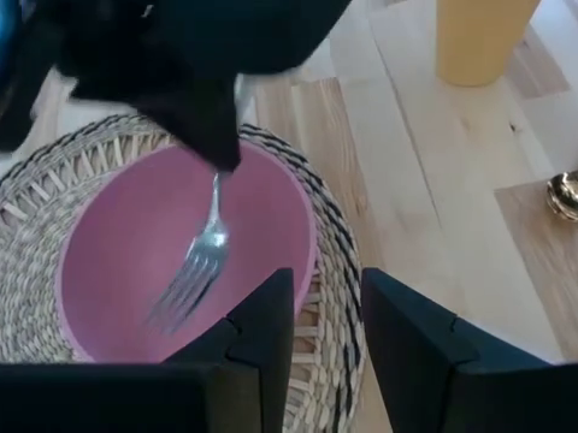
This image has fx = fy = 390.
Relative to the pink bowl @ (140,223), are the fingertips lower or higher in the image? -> Lower
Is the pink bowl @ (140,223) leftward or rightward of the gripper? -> Left
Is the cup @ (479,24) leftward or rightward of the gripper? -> Right
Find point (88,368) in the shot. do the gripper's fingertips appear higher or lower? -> Higher
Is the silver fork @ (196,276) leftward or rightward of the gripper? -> Left
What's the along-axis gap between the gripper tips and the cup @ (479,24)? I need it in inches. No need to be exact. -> 8 inches
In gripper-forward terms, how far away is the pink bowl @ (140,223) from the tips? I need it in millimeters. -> 149 millimeters
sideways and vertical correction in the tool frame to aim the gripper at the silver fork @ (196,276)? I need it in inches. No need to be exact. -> 3 inches left and 3 inches down
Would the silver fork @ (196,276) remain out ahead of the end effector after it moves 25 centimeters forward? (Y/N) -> N
